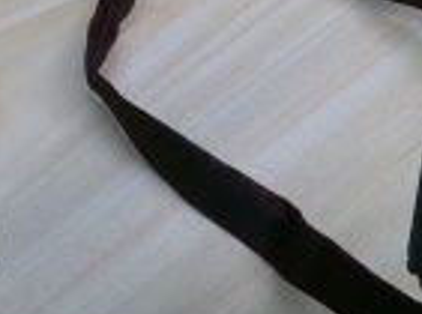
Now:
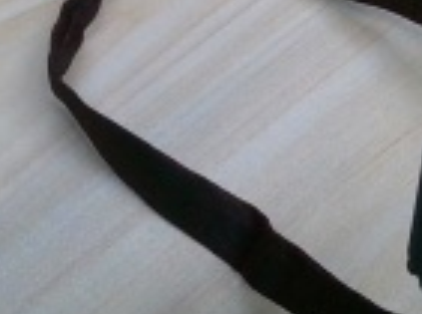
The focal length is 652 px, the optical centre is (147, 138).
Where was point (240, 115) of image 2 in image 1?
[273, 110]
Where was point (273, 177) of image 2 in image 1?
[305, 172]
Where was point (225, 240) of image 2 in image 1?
[258, 232]
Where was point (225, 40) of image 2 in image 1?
[258, 36]
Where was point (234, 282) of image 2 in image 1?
[267, 273]
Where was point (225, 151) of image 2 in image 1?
[258, 145]
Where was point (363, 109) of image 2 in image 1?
[395, 106]
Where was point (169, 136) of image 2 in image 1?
[202, 129]
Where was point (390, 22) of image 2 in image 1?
out of view
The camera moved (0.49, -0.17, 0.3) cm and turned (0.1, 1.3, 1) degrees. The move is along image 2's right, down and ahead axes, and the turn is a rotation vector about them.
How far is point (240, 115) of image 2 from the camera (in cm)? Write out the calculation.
Match in image 1: (273, 110)
Lens distortion: small
Without the rotation = (273, 110) rotated by (-0.1, -1.3, -1) degrees = (257, 109)
Disparity in x = 257 − 240 = 17 px
Pixels from centre = 257 − 147 = 110 px
Depth = (focal length × move right − pixels from centre × move ahead) / disparity = (652 × 0.49 − 110 × 0.3) / 17 = (319.48 − 33) / 17 = 286.48 / 17 = 16.9 cm
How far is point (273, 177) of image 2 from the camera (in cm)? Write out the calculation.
Match in image 1: (305, 172)
Lens distortion: small
Without the rotation = (305, 172) rotated by (-0.1, -1.3, -1) degrees = (290, 170)
Disparity in x = 290 − 273 = 17 px
Pixels from centre = 290 − 147 = 143 px
Depth = (focal length × move right − pixels from centre × move ahead) / disparity = (652 × 0.49 − 143 × 0.3) / 17 = (319.48 − 42.9) / 17 = 276.58 / 17 = 16.3 cm
